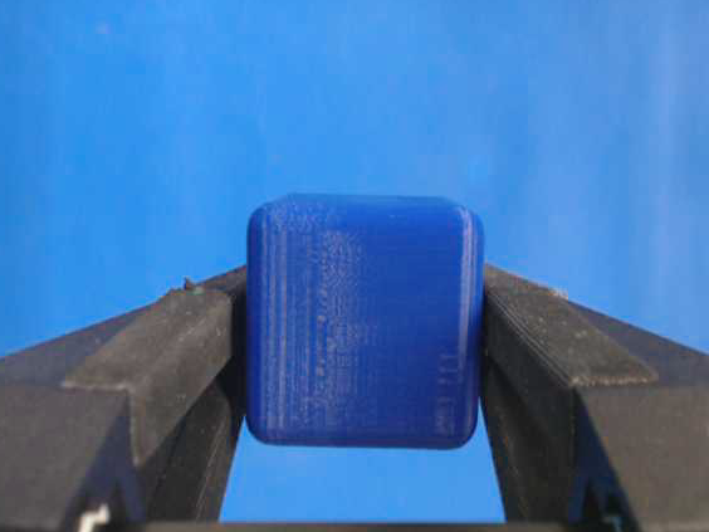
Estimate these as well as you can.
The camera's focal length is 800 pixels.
The blue block at (363, 318) has a depth from the camera of 125 millimetres.
Along the camera's viewing axis, the spot at (625, 367) is 97 millimetres out.
The distance between the camera and the spot at (288, 105) comes out to 343 millimetres.
The distance of the blue block at (363, 318) from the spot at (488, 66) is about 242 millimetres.
